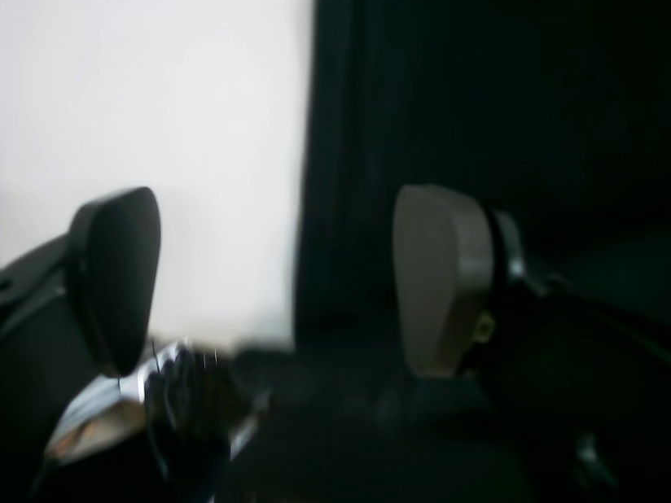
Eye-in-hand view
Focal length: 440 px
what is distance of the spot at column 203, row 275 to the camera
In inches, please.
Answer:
Around 9.1 inches.
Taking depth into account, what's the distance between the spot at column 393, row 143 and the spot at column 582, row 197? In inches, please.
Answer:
Around 3.1 inches.
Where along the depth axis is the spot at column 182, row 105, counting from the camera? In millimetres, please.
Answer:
Around 231 millimetres.
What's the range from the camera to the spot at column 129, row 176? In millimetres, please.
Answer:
Around 242 millimetres.
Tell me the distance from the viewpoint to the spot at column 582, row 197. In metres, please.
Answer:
Around 0.186 metres.
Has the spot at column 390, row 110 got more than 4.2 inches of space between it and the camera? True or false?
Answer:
True.
